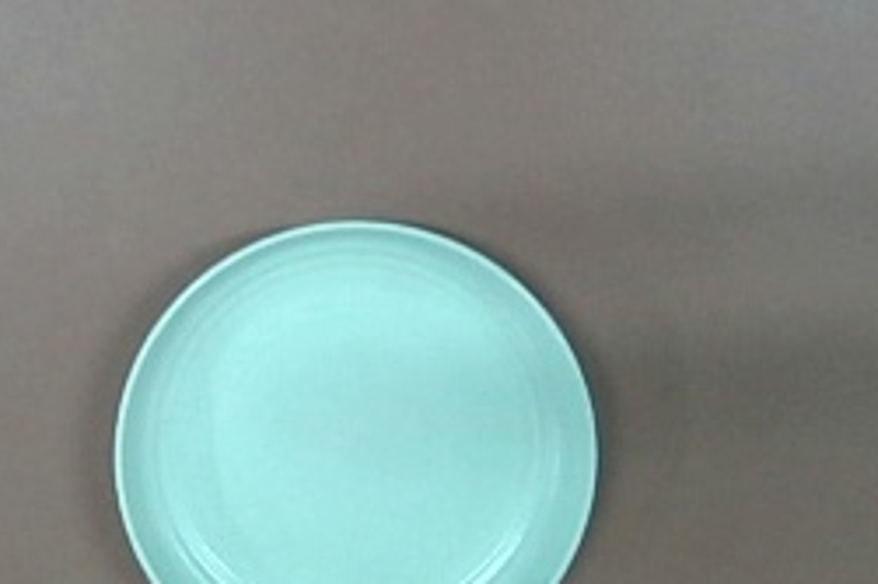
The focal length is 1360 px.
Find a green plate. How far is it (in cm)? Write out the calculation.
Pixel: (355, 456)
Edge pixels: (113, 456), (599, 456)
Size in the image = 599 - 113 = 486 px
Actual size ≈ 20.2 cm
Distance = focal length * actual size / size in the image = 1360 * 20.2 / 486 = 56.5 cm
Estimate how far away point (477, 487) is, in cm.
58.4
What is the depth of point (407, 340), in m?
0.580
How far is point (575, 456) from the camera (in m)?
0.565
